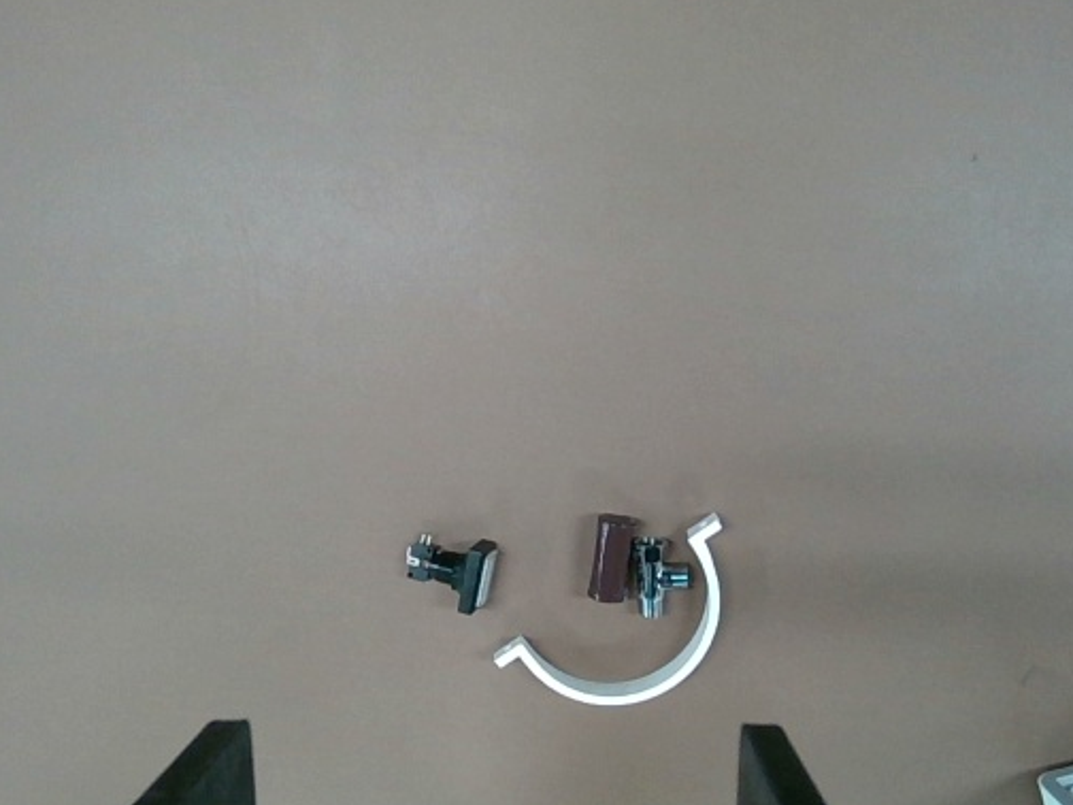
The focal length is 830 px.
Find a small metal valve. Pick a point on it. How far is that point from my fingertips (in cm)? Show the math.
Where the fingertips would meet: pixel (495, 770), depth ≈ 16.4 cm
Small metal valve: pixel (467, 571), depth ≈ 60.5 cm
Ahead = object depth - fingertip depth = 60.5 - 16.4 = 44.1 cm
Right of the fingertips ≈ -4.8 cm
Down from the fingertips ≈ 2.1 cm
Distance = √(ahead² + right² + down²) = √(44.1² + (-4.8)² + 2.1²) = 44.4 cm
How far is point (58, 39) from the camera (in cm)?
58.2
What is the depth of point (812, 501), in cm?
60.7
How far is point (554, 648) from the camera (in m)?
0.638
